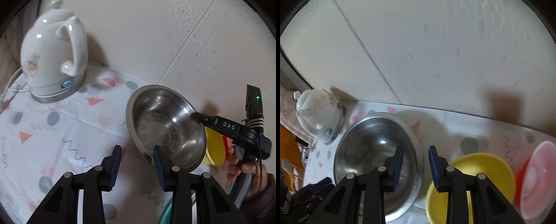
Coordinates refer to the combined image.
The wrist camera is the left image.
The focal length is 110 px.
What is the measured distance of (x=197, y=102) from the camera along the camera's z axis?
0.308m

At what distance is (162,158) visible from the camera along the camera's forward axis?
9.3 cm

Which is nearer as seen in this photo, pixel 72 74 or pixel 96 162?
pixel 72 74

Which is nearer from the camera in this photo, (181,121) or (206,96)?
(181,121)

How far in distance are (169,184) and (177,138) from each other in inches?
6.94

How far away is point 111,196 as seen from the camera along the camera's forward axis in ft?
0.418

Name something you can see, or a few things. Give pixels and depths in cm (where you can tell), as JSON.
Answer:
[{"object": "white electric kettle", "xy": [52, 57]}, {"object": "steel bowl", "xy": [165, 127], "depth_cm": 23.1}, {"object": "pale wall", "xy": [172, 43], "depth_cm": 18.4}, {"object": "tablecloth", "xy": [52, 137], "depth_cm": 13.4}]

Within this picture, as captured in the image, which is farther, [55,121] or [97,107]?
[97,107]

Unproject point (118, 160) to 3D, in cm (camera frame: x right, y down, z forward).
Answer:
(-1.8, 4.0, 10.0)

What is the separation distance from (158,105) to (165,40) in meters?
0.155

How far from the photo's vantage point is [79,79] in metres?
0.189

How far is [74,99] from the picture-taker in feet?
0.599

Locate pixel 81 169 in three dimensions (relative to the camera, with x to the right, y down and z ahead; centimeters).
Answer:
(-8.4, 7.5, 13.1)

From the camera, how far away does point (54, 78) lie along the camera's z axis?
0.127 meters

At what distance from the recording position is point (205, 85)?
0.251 metres

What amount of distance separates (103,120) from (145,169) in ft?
0.377

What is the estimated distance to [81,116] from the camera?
17.3 cm

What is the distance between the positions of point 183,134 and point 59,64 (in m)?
0.282
